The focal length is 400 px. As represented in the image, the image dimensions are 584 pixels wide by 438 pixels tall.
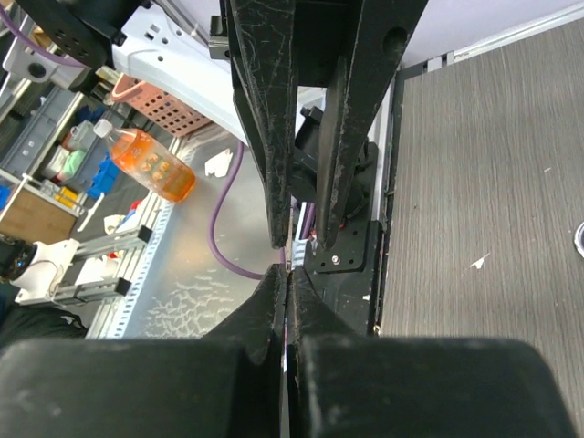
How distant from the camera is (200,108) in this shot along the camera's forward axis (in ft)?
1.351

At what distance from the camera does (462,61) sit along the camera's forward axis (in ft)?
1.824

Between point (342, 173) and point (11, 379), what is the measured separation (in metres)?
0.122

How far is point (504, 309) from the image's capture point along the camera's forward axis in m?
0.357

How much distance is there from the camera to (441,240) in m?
0.431

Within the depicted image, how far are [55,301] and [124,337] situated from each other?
28.7 centimetres

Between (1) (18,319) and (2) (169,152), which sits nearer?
(2) (169,152)

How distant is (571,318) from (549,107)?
24.5 cm

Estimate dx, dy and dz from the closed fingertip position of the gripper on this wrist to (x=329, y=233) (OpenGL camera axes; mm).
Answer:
(17, 14, -4)

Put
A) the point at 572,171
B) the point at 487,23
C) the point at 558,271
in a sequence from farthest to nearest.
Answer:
the point at 487,23 > the point at 572,171 > the point at 558,271

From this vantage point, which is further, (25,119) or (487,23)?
(25,119)

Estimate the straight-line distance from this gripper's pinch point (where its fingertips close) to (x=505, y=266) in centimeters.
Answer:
31.0

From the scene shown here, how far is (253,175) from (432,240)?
1.205 ft

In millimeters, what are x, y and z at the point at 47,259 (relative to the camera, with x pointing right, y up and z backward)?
(-554, -93, -891)

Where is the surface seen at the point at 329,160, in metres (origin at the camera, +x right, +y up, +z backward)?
(0.014, 0.021, -0.144)

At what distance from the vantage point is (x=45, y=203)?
125.84 inches

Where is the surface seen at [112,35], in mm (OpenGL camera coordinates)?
(-165, 169, -363)

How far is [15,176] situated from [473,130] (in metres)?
3.577

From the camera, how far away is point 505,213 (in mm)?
405

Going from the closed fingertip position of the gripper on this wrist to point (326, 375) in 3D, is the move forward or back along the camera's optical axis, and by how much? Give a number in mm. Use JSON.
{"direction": "back", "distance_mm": 116}

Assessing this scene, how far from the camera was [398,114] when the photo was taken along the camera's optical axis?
0.591 m

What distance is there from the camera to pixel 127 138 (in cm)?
71.7

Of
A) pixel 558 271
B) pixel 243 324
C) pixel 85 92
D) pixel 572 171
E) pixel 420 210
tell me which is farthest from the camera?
pixel 85 92

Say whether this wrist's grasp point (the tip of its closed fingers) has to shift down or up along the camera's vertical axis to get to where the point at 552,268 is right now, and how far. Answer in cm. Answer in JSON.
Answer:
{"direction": "down", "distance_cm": 2.5}

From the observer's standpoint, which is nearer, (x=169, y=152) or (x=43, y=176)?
(x=169, y=152)

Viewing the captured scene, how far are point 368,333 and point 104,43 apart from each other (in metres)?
0.391

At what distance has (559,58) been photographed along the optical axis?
465mm
